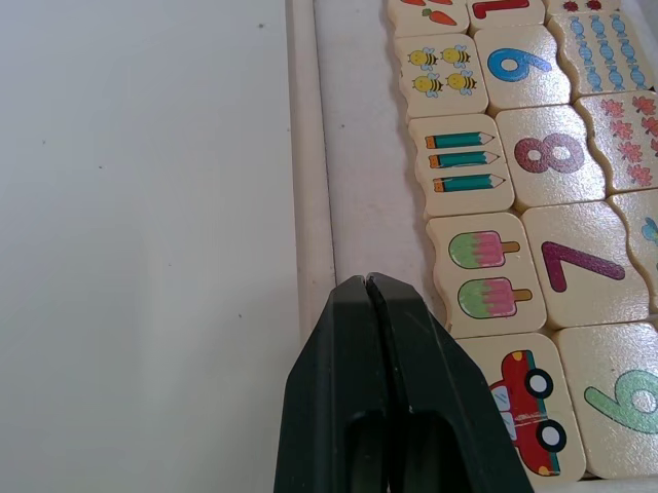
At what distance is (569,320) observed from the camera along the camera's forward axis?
0.106 metres

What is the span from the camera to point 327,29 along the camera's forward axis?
0.501 ft

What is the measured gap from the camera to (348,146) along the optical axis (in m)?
0.133

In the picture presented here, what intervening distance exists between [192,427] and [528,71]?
0.501 feet

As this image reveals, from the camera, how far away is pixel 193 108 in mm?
143

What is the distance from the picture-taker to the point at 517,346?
105 millimetres

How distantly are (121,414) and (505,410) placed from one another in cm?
9.9

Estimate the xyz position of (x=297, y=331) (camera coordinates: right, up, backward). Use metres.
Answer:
(-0.009, -0.024, -0.113)

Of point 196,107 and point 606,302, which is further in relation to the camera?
point 196,107

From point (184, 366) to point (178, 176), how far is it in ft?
0.201

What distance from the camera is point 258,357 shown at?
0.111m

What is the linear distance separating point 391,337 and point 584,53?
0.132m

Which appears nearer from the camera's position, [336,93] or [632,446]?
[632,446]

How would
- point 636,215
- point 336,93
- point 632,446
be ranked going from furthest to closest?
1. point 336,93
2. point 636,215
3. point 632,446

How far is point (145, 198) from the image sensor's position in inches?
5.14

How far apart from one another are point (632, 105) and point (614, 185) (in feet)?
0.107

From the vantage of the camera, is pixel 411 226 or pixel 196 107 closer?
pixel 411 226

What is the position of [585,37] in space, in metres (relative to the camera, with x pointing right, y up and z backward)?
(0.091, 0.074, -0.142)

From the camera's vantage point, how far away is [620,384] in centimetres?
10.0

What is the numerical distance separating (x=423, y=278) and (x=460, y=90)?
67mm

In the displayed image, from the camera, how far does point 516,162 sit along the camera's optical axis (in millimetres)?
124

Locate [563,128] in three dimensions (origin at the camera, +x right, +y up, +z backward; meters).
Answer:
(0.075, 0.037, -0.128)

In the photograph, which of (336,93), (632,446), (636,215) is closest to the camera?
(632,446)
